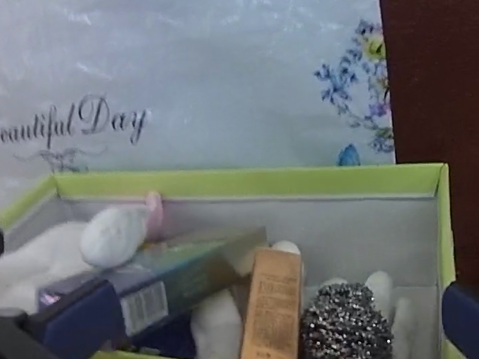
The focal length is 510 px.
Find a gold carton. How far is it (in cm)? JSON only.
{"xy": [273, 305], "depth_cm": 22.5}
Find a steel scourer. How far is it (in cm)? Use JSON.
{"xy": [345, 329], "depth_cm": 21.0}
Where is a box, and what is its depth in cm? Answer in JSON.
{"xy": [249, 178], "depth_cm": 30.9}
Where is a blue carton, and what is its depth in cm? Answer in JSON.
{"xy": [153, 284], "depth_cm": 19.8}
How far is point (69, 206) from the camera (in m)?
0.361
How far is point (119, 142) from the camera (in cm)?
33.9
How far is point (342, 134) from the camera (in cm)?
30.0
